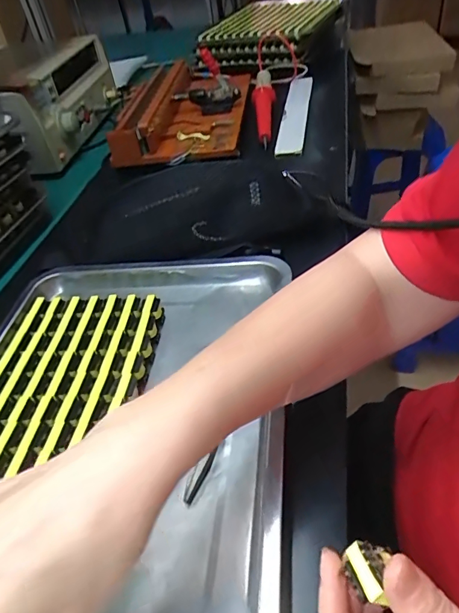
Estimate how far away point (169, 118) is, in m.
0.732
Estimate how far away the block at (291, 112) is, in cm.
74.8
